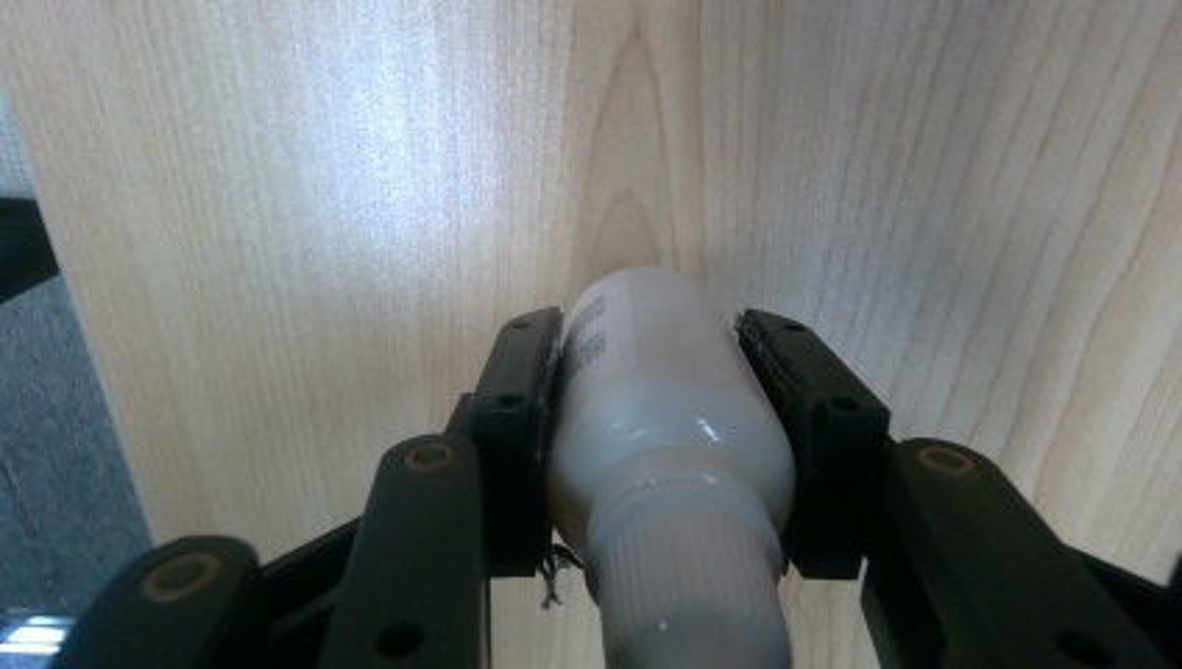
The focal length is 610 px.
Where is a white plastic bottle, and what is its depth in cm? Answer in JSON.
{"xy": [670, 475], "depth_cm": 6.7}
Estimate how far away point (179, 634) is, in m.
0.05
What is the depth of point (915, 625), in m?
0.06
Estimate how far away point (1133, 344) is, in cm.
14.3
